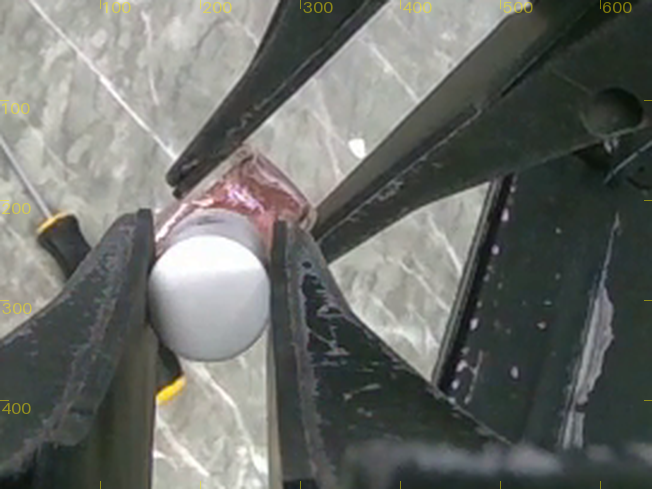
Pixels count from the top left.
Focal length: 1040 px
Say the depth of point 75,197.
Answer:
Approximately 43 cm.
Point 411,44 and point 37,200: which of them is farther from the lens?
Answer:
My answer is point 411,44.
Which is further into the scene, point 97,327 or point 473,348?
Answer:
The farther one is point 473,348.
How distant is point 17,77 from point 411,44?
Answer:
Straight line: 21 cm.
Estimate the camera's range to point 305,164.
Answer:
Its depth is about 49 cm.
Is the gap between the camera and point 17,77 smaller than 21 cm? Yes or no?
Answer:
No
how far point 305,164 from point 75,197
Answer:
~11 cm
